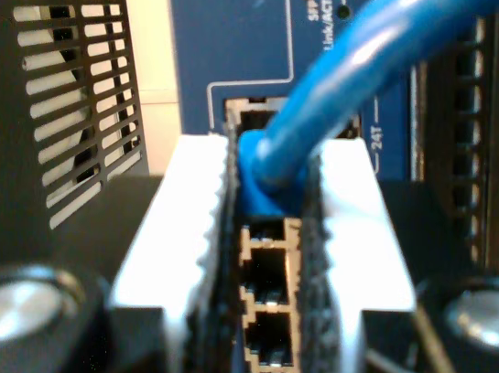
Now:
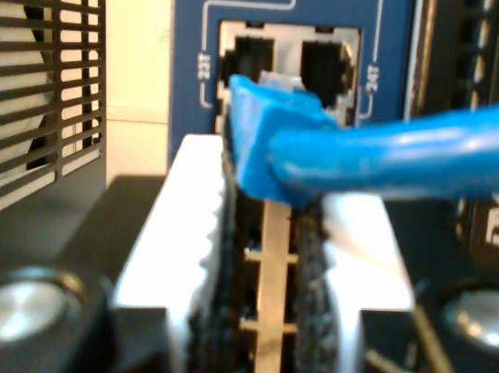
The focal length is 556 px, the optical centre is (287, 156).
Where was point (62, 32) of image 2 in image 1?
[89, 46]
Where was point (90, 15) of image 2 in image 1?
[113, 24]
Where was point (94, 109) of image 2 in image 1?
[130, 114]
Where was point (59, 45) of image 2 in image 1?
[88, 60]
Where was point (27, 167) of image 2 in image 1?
[73, 183]
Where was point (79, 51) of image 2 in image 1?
[108, 61]
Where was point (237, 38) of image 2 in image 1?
[242, 113]
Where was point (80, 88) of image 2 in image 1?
[113, 97]
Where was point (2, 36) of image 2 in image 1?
[32, 64]
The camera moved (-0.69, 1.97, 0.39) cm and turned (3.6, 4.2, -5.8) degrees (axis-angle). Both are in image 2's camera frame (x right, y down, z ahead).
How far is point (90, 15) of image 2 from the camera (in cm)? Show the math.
Match in image 1: (113, 24)
Lens distortion: small
Without the rotation = (113, 24) rotated by (-3.6, -4.2, 5.8) degrees = (83, 38)
Shift in y = 38 − 15 = 23 px
Pixels from centre = 38 − 156 = -118 px
Depth = (focal length × move down − pixels from centre × move ahead) / shift = (556 × 1.97 − (-118) × 0.39) / 23 = (1095.32 − (-46.02)) / 23 = 1141.34 / 23 = 49.6 cm
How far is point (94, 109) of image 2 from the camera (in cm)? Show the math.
Match in image 1: (130, 114)
Lens distortion: small
Without the rotation = (130, 114) rotated by (-3.6, -4.2, 5.8) degrees = (89, 130)
Shift in y = 130 − 109 = 21 px
Pixels from centre = 130 − 156 = -26 px
Depth = (focal length × move down − pixels from centre × move ahead) / shift = (556 × 1.97 − (-26) × 0.39) / 21 = (1095.32 − (-10.14)) / 21 = 1105.46 / 21 = 52.6 cm
